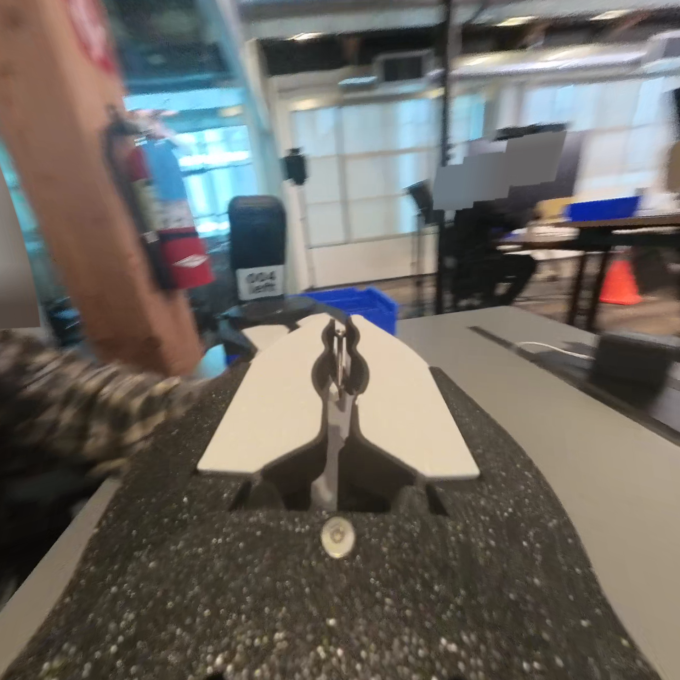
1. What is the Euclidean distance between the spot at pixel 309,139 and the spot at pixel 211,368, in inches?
Looks like 197.0in.
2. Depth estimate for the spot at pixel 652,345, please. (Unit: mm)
The camera is 348mm from the spot at pixel 652,345.
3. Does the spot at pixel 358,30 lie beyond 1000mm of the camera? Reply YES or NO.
YES.
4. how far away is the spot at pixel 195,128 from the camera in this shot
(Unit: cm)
Around 398.0cm.
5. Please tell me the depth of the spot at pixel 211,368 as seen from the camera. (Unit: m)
It's roughly 0.560m from the lens.
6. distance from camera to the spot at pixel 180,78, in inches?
The spot at pixel 180,78 sits about 124.6in away.
